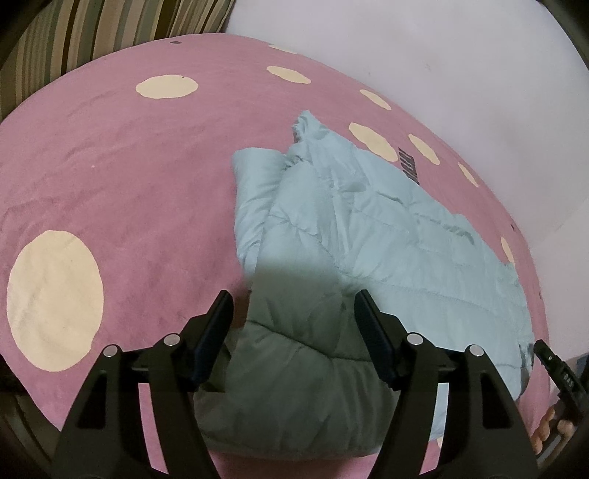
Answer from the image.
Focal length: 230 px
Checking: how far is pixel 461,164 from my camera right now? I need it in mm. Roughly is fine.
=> 617 mm.
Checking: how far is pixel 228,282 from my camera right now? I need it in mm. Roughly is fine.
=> 166 mm.
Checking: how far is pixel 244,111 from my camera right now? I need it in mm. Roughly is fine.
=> 297 mm.
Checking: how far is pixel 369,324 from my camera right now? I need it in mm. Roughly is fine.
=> 91 mm.
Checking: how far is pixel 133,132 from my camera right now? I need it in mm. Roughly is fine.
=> 209 mm.
